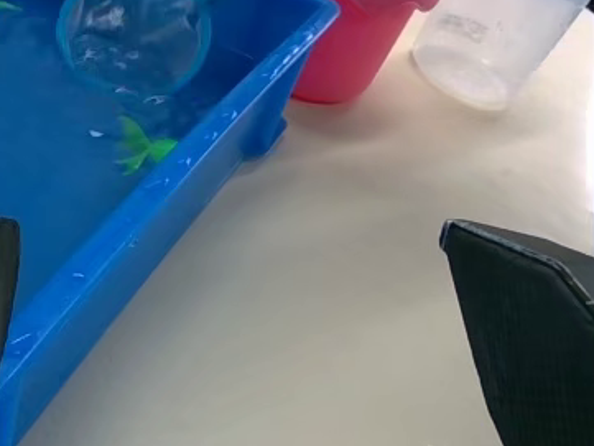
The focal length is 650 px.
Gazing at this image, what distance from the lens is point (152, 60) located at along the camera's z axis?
1.021 ft

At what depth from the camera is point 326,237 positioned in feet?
0.985

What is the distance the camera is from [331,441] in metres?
0.227

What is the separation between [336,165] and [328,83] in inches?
2.26

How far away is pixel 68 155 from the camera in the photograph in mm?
265

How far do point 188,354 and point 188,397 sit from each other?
0.017 meters

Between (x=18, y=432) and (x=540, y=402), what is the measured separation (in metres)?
0.152

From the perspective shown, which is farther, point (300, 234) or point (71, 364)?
point (300, 234)

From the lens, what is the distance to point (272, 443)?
0.217 meters

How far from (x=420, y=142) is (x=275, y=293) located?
0.173 m

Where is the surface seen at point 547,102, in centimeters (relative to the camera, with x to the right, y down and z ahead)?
(18.5, -9.0, 50.4)

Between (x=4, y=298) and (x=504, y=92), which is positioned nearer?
(x=4, y=298)

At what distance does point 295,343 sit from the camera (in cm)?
25.1

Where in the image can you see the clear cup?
(509, 2)

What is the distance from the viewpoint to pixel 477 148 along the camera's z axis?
1.366 feet

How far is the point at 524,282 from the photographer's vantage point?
0.082m

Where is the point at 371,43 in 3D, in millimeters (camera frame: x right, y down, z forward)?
(39, -98, 356)

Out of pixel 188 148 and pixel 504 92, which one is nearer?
pixel 188 148
